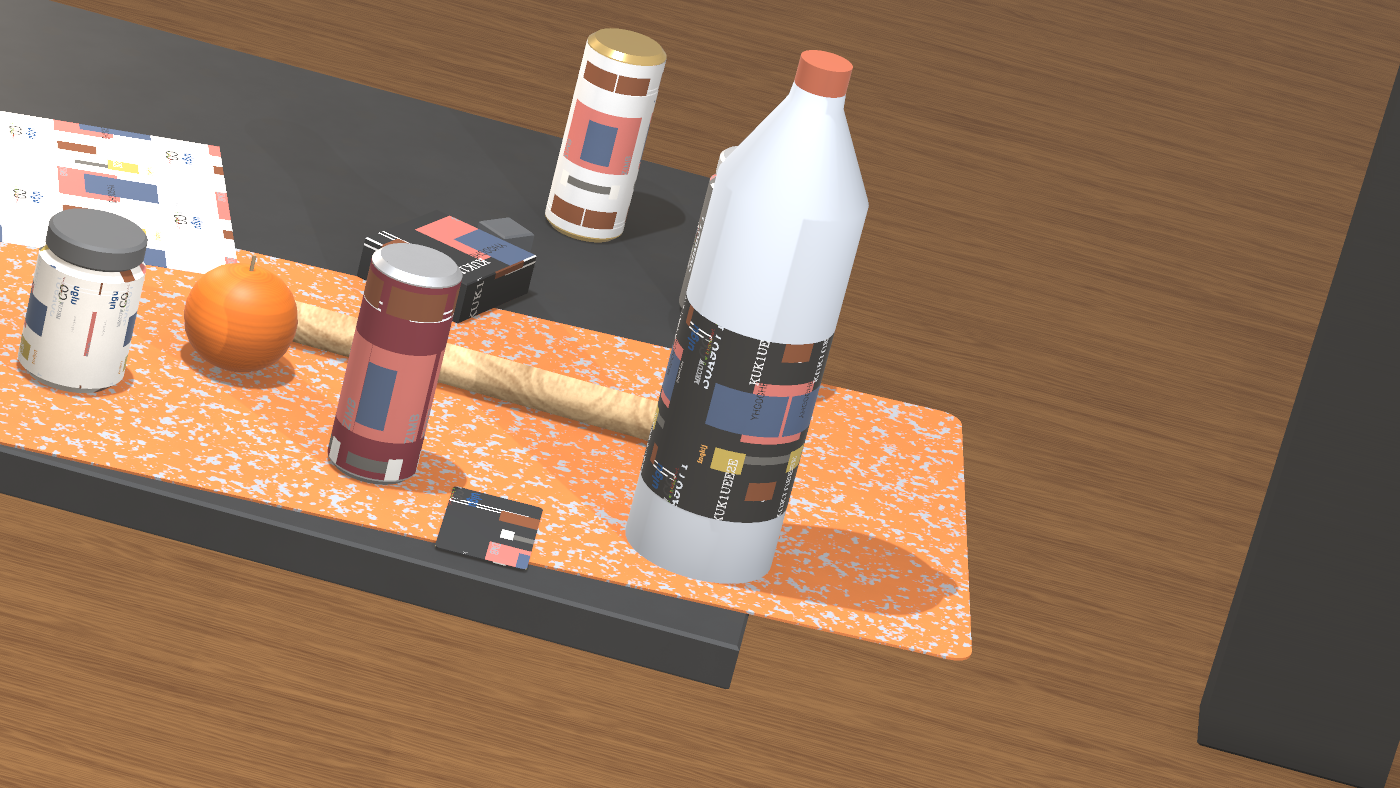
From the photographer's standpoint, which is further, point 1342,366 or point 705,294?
point 1342,366

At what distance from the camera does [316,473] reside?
304.1cm

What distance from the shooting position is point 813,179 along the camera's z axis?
115.87 inches

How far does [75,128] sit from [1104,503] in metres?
2.288

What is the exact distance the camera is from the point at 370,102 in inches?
141.42

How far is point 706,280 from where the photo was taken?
2978 millimetres

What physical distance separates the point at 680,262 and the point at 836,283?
1.633 ft

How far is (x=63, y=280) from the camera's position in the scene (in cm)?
302.9

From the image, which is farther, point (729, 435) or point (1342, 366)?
point (1342, 366)

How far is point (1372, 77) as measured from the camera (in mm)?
7014

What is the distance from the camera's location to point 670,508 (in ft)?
9.917

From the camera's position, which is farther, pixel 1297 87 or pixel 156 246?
pixel 1297 87

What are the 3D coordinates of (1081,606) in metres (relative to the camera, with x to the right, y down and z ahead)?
(0.384, 0.214, 5.289)

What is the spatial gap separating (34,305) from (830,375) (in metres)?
2.674

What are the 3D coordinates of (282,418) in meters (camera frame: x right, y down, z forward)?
(-0.246, 0.014, 3.097)

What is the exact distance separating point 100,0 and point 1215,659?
1760 millimetres

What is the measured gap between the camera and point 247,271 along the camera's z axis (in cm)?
312.2
